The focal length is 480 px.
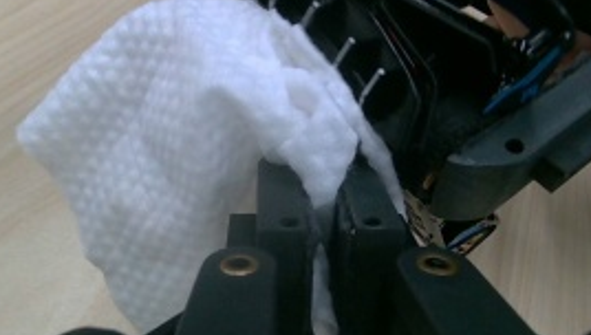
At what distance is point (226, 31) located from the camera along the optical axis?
0.321 ft

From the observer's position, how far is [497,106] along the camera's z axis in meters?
0.082

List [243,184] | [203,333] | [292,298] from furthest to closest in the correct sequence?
1. [243,184]
2. [292,298]
3. [203,333]

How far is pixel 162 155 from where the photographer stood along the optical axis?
4.05 inches

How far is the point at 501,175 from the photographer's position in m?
0.084

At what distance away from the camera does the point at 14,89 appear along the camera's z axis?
0.690ft

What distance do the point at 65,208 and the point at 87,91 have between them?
4.04 inches

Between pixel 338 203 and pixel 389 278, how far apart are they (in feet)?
0.054

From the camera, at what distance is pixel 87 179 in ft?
0.362

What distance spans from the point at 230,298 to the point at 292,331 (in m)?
0.020

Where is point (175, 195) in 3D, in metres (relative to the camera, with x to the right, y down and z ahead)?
(-0.027, 0.006, 0.105)

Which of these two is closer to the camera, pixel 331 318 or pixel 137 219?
pixel 331 318

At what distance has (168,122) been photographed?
9.9 cm

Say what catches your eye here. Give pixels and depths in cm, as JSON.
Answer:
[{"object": "white textured wipe", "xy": [173, 135], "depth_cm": 9.9}]

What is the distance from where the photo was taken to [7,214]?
0.580 feet

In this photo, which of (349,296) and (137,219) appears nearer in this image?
(349,296)

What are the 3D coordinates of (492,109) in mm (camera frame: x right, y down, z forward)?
(33, -10, 83)

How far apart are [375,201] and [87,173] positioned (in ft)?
0.225
